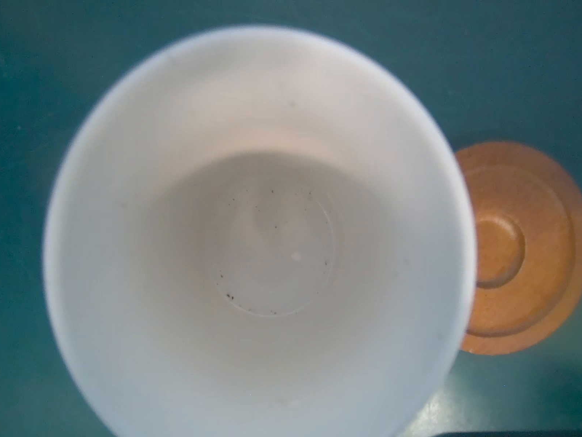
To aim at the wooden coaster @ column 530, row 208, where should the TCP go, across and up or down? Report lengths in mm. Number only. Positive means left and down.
-139, -43
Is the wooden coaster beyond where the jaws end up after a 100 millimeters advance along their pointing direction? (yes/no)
no
